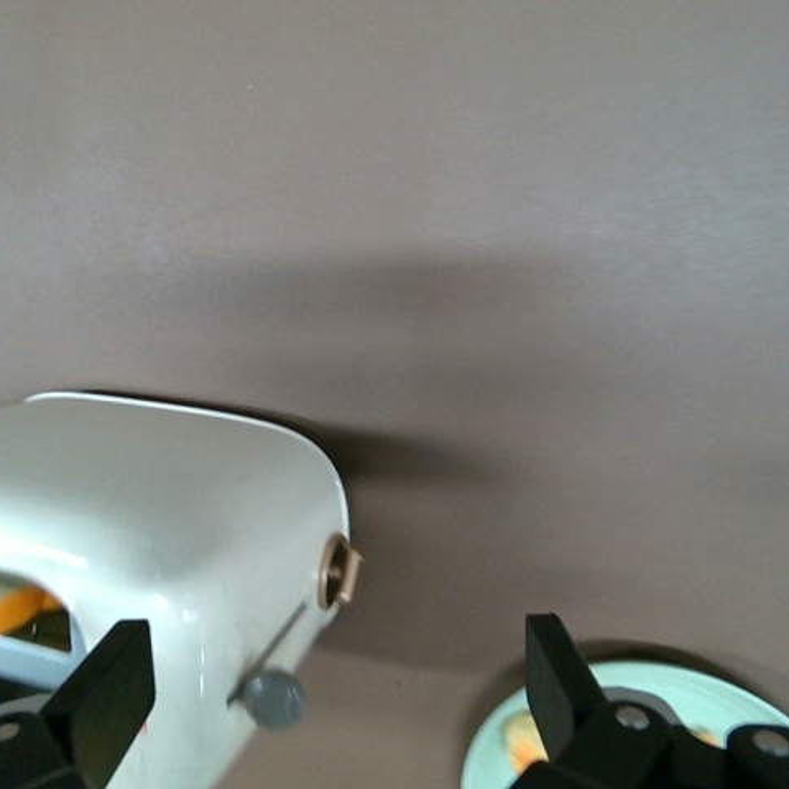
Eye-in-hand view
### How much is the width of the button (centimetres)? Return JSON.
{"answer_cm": 2.3}

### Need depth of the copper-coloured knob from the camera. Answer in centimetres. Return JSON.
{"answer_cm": 33.5}

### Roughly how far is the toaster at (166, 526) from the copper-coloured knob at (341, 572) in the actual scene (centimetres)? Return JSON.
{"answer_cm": 12.0}

